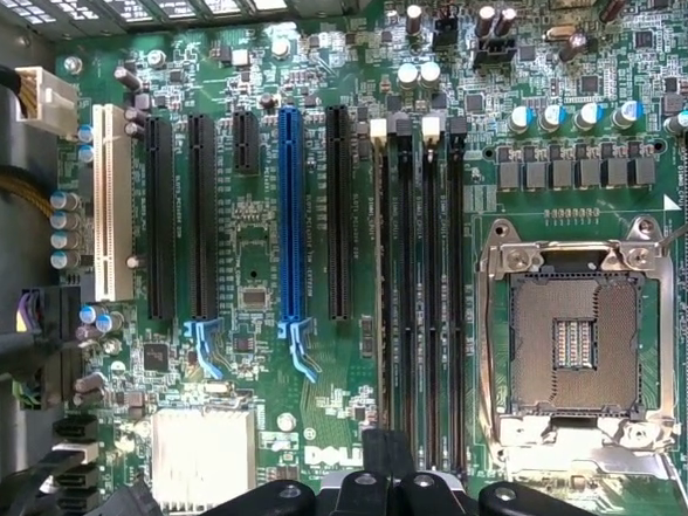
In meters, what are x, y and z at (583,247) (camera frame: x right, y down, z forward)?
(0.098, -0.004, 0.186)

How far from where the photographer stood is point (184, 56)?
0.21 metres

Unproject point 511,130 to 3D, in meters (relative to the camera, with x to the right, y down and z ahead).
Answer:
(0.070, -0.053, 0.193)

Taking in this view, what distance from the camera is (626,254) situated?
0.600ft

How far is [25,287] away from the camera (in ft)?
0.68

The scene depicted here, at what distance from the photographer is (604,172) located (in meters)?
0.18

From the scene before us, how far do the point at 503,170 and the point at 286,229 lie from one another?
0.09 m

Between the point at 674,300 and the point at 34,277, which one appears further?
the point at 34,277

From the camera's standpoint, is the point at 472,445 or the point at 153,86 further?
the point at 153,86

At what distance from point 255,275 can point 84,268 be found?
8.4 cm

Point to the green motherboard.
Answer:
[256, 235]

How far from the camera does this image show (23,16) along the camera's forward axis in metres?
0.20

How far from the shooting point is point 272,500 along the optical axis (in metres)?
0.09

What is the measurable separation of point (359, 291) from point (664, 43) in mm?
160

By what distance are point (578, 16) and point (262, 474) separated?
239 millimetres

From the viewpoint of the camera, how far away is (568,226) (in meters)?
0.19

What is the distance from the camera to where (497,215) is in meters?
0.19
